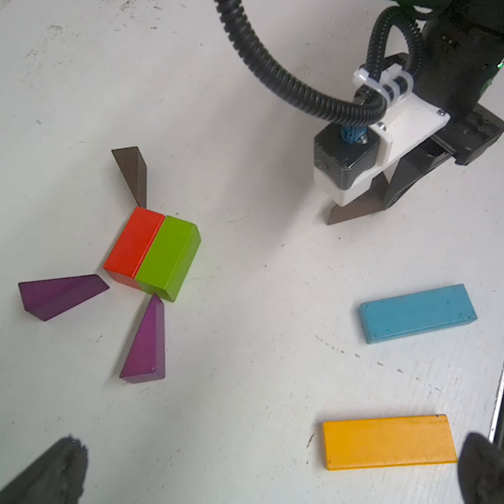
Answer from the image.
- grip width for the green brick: 3.5 cm.
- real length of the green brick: 6.3 cm.
